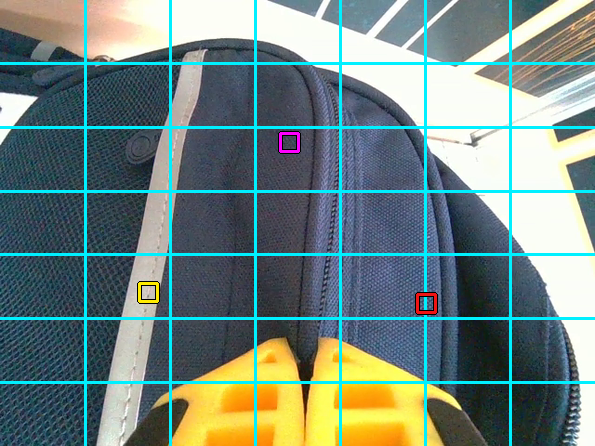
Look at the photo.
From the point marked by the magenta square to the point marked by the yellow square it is 60 millimeters.
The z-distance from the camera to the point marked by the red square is 114 millimeters.
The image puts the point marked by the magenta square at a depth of 106 millimeters.
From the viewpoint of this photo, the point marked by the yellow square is 107 millimeters away.
